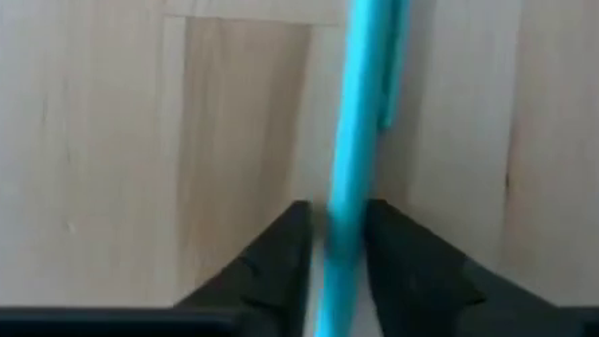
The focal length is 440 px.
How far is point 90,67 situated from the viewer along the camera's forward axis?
94 mm

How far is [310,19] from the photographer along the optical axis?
90mm

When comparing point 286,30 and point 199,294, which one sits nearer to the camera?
point 199,294

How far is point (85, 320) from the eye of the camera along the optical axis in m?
0.036

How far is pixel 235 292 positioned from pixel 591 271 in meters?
0.080

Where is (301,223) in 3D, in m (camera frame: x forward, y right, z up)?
(0.089, 0.000, -0.011)

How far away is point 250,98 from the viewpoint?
0.307ft

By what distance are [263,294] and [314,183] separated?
3.5cm

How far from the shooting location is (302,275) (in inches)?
3.12

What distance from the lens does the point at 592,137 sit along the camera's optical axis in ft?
0.303

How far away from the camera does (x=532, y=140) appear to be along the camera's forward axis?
0.305 feet

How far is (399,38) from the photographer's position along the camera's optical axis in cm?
9.0

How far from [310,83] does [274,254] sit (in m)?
0.037

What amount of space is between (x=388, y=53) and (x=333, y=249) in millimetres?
43

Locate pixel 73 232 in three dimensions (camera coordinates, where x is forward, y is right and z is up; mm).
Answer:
(100, -51, -15)

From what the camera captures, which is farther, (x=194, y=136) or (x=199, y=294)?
(x=194, y=136)

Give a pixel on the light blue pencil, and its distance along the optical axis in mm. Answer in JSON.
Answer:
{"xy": [357, 90], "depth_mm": 87}
